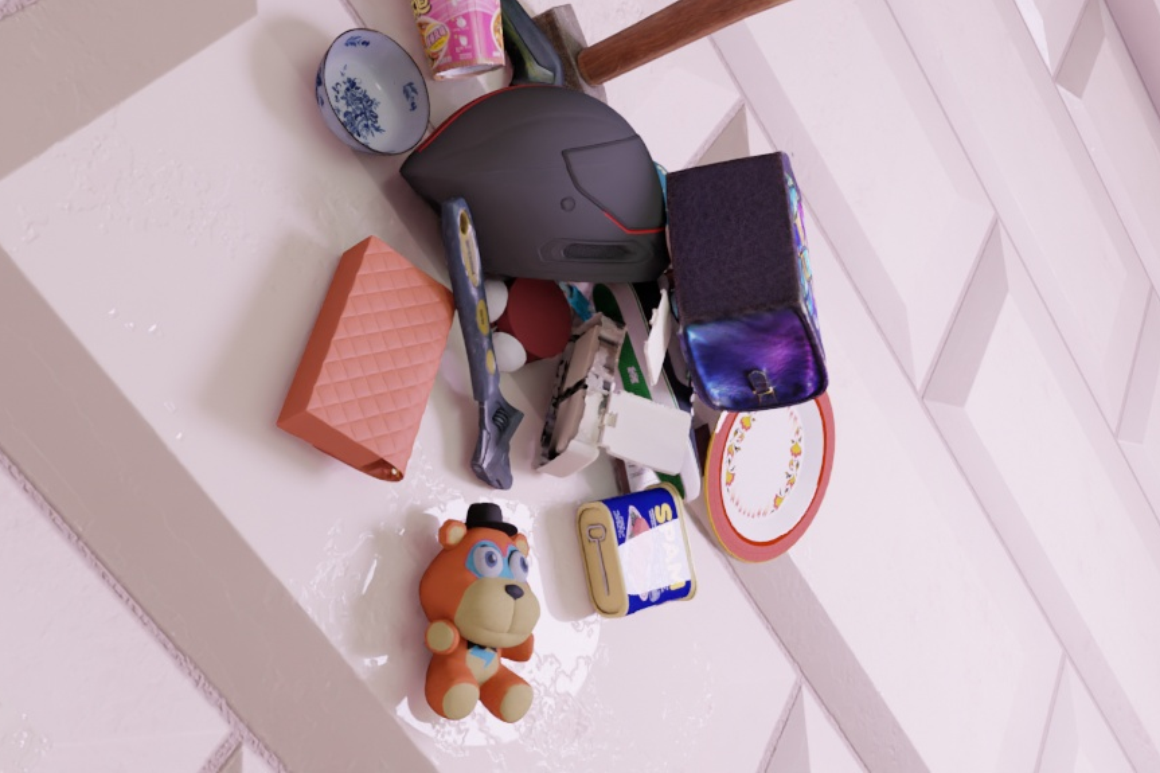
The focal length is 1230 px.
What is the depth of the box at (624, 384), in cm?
111.6
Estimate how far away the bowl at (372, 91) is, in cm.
107.6
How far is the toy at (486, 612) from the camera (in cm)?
101.6
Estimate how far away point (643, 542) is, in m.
1.153
